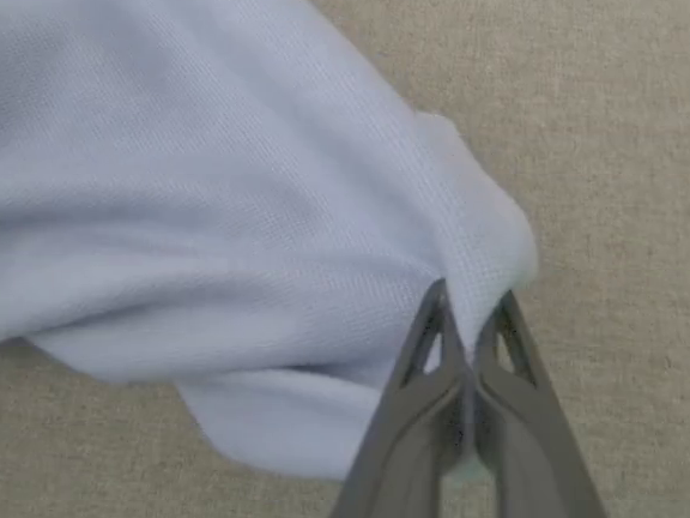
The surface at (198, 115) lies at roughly 6.2 inches from the camera.
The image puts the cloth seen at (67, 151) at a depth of 6.7 inches.
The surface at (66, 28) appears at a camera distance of 6.8 inches.
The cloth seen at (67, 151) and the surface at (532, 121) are 6.1 inches apart.
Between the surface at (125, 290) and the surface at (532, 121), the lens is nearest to the surface at (125, 290).
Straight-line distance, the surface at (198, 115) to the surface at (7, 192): 2.2 inches.
